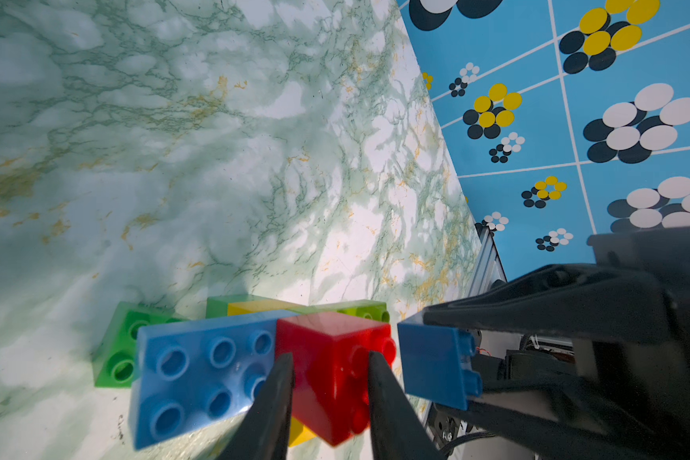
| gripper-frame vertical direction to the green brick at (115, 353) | down |
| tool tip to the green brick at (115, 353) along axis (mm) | 20 |
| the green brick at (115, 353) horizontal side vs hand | left |
